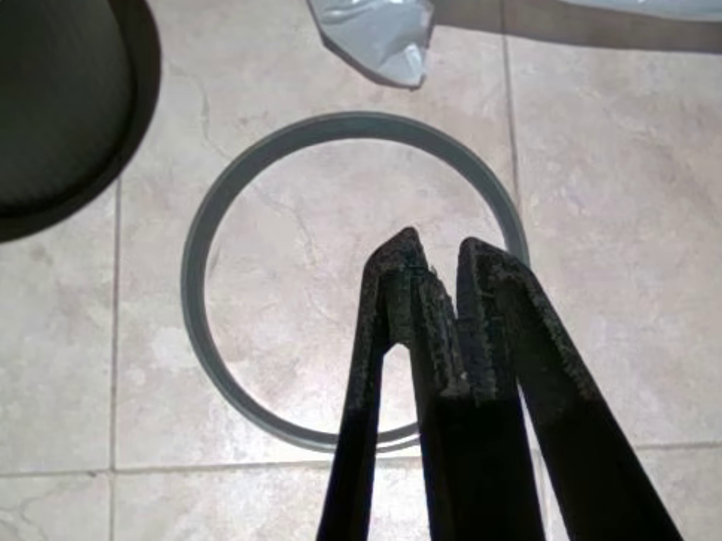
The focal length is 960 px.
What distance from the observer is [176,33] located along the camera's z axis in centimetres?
77.5

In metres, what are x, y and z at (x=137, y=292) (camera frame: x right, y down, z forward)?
(-0.167, 0.017, 0.724)

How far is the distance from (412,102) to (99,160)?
0.796 feet

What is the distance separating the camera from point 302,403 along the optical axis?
0.695 m

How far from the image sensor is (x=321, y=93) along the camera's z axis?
2.480 feet

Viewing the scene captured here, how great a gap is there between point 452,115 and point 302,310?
0.626 ft

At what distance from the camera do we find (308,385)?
69.8 cm

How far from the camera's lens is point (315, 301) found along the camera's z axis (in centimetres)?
71.4

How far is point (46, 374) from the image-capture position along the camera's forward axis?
71.0 cm

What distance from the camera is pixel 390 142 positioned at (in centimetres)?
74.3

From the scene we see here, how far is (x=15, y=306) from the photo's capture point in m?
0.726

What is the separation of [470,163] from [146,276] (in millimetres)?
259

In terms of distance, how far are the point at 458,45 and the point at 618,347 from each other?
0.873 feet

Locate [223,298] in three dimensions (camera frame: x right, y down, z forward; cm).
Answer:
(-10.3, 2.1, 71.9)

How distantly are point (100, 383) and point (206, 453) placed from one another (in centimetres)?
9.6

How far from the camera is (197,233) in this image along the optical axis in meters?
0.730

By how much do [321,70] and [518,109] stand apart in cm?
15.6

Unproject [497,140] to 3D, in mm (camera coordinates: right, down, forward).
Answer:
(104, -100, 739)
